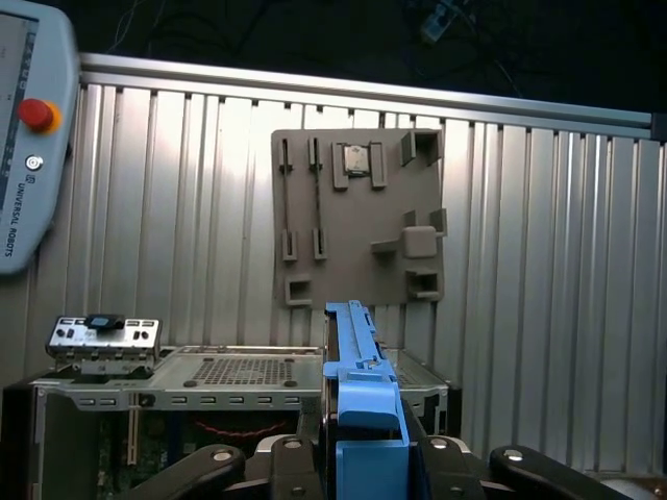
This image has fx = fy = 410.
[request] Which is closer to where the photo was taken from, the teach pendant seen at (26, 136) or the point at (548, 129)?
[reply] teach pendant seen at (26, 136)
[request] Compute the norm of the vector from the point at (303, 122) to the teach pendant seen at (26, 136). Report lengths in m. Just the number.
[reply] 0.304
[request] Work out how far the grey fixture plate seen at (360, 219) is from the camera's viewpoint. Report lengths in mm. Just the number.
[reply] 505
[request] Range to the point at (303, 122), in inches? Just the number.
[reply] 20.0
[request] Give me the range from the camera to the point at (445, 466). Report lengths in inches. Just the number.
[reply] 3.8
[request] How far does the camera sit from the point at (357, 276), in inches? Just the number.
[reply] 19.9
